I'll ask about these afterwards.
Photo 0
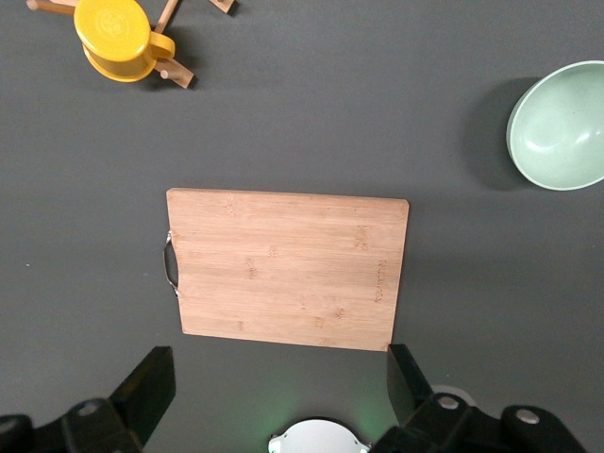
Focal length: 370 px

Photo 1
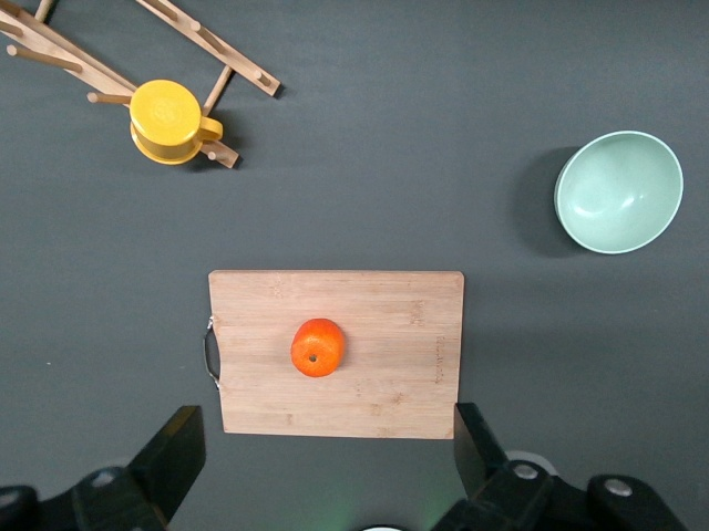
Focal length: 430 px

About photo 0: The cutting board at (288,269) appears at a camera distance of 20.8 inches.
